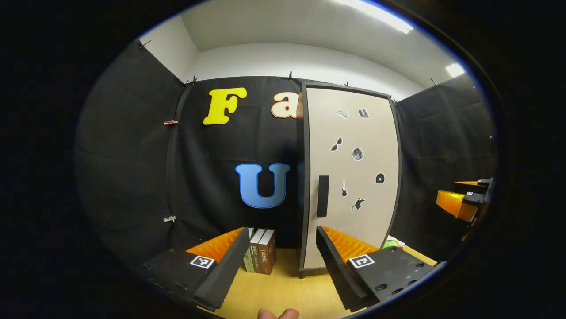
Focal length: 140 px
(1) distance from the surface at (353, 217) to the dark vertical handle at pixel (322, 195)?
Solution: approx. 0.158 metres
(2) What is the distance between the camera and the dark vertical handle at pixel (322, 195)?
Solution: approx. 0.372 metres
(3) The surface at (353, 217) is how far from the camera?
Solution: approx. 0.390 metres
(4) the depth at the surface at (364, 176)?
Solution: approx. 0.392 metres
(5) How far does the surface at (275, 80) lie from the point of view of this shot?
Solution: approx. 0.838 metres
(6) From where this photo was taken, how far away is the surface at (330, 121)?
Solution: approx. 0.406 metres
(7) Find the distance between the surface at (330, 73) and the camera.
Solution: approx. 0.862 metres
